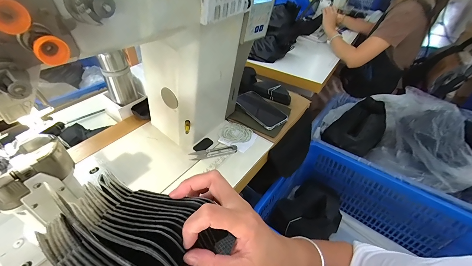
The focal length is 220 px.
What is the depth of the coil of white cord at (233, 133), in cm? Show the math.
Endpoints: (220, 129), (251, 137)
Actual size: about 8.6 cm
Size in the image = sqrt((251 - 220)^2 + (137 - 129)^2) = 32 px
Depth = focal length * actual size / size in the image = 220 * 8.6 / 32 = 59.1 cm
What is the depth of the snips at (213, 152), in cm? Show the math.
Endpoints: (189, 155), (237, 147)
Actual size: about 11.9 cm
Size in the image = sqrt((237 - 189)^2 + (155 - 147)^2) = 49 px
Depth = focal length * actual size / size in the image = 220 * 11.9 / 49 = 53.4 cm
